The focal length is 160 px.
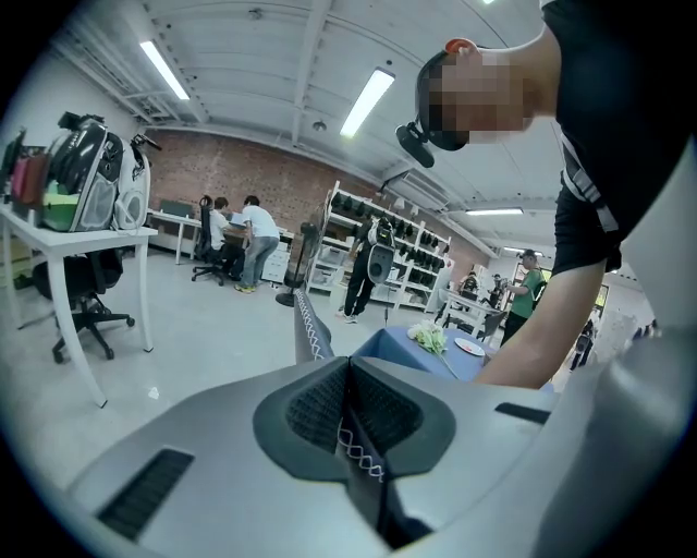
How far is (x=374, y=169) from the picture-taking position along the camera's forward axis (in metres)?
3.420

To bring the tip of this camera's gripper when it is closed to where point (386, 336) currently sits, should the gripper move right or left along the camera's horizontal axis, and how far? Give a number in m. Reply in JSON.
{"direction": "right", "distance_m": 0.145}

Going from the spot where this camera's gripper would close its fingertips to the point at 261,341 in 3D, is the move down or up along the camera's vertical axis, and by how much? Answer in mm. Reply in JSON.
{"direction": "down", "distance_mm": 521}

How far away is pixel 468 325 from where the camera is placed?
2000mm

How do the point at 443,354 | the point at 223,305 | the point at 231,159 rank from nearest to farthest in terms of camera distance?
the point at 443,354, the point at 223,305, the point at 231,159

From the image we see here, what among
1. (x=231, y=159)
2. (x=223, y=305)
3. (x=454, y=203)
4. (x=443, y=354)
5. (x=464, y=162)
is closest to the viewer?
(x=443, y=354)

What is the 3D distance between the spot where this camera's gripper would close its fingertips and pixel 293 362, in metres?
1.353

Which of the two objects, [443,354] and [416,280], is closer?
[443,354]

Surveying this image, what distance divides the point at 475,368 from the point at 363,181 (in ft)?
12.782

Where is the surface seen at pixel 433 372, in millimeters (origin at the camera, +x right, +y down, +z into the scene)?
(259, 286, 423)

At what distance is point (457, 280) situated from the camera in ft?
16.451

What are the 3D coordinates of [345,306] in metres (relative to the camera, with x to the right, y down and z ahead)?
(-0.028, 0.412, 2.272)

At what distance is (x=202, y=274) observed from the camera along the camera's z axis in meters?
1.952

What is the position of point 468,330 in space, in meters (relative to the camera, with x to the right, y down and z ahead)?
(1.703, 0.755, 1.962)

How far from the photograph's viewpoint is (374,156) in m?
2.926

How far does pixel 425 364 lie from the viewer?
0.457 meters

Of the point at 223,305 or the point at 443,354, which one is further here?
the point at 223,305

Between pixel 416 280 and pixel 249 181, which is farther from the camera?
pixel 416 280

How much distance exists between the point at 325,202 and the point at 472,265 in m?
5.440

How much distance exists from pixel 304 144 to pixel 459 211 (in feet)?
12.661

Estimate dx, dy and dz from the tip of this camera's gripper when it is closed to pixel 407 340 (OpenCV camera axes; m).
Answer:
(0.227, 0.195, 0.492)

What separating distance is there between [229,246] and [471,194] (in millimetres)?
4724

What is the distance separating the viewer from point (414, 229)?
11.218 ft

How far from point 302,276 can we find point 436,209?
12.542 feet

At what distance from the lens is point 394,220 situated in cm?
321.7

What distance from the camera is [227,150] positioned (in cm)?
237.3

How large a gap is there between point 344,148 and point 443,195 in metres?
2.383
